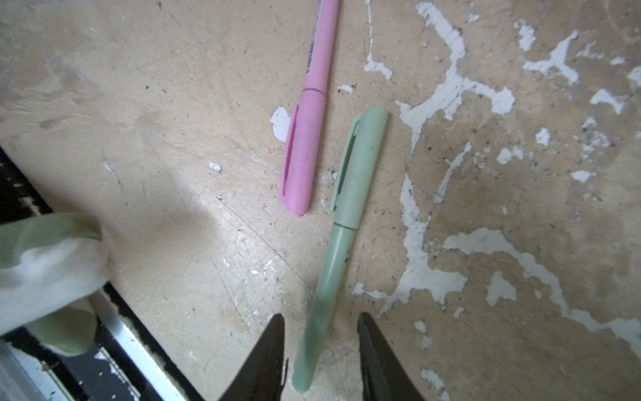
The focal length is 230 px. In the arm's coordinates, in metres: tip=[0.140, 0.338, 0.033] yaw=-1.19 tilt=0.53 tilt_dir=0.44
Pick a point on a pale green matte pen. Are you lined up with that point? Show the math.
Pale green matte pen: at (333, 271)
Going straight down, the gripper lands at: (321, 313)
Offset right in the image ≈ 0.006 m
Offset up in the image ≈ 0.019 m
Image right, in the arm's axes = (cos(yaw), sin(yaw)) = (cos(-1.19), sin(-1.19)) = (0.372, -0.928)
Image up, in the arm's axes = (-sin(yaw), cos(yaw)) = (0.928, 0.372)
Move = offset right × image right + offset up × image up = 0.006 × (0.372, -0.928) + 0.019 × (0.928, 0.372) = (0.020, 0.001) m
New position = tip + move = (0.140, 0.338) + (0.020, 0.001) = (0.160, 0.339) m
Distance to move = √(0.020² + 0.001²) = 0.02002 m
Lined up (within 0.02 m)? 0.02002 ≥ 0.02, so no
